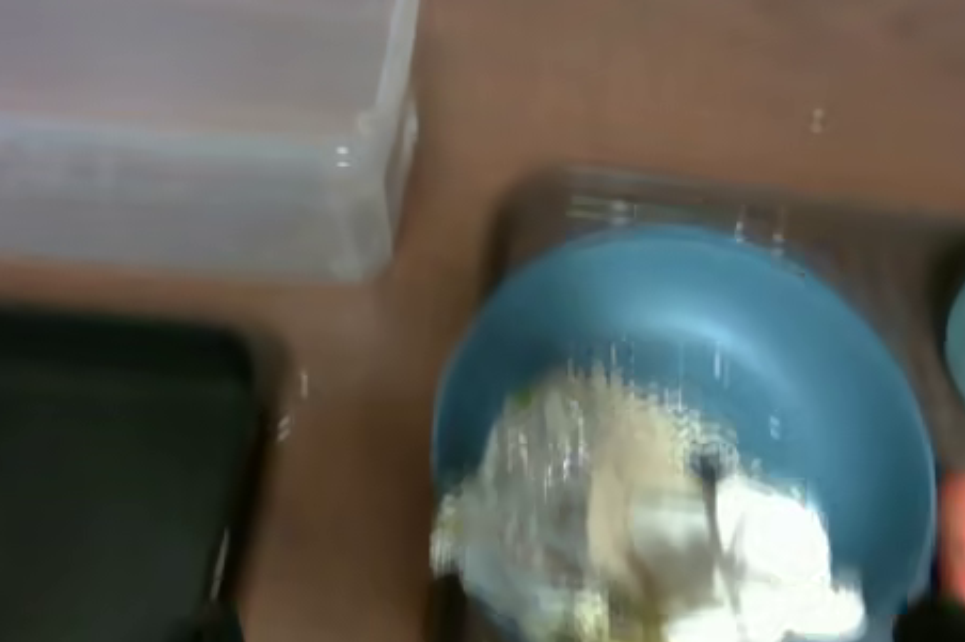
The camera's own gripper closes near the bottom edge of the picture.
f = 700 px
> Find the left/right offset of the dark-blue bowl at (673, 301) relative to the tips of the gripper. [meters] Answer in JSON. Positive means right.
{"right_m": 0.050}
> Approach-axis distance from fingertips to the dark-blue bowl at (673, 301), please. [meters] Answer in JSON.
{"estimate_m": 0.249}
